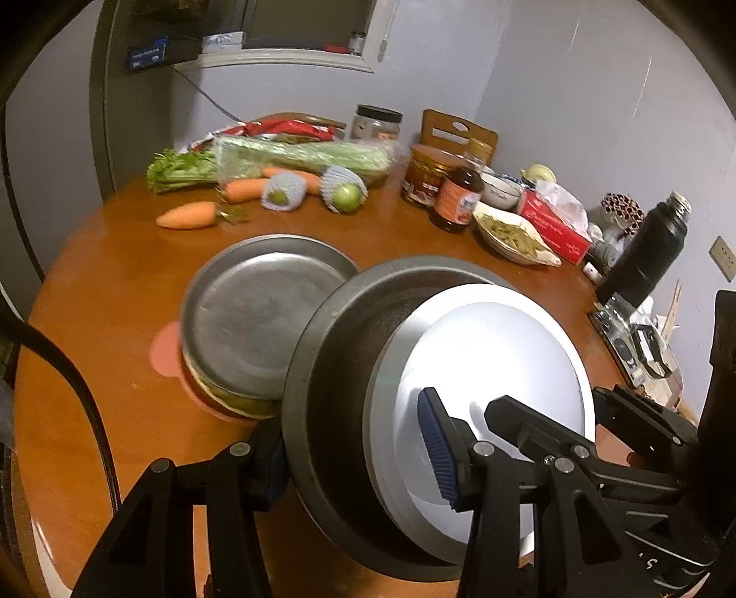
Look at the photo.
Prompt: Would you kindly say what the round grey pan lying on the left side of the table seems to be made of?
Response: It seems to be made of metal.

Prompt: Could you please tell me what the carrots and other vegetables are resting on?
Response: They are resting on the brown table.

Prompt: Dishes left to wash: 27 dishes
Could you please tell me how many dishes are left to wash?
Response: There are 27 dishes left to wash.

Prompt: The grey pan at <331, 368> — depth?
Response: 10.9 centimeters

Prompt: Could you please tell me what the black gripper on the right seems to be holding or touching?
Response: It seems to be holding a round, white, plate-like object.

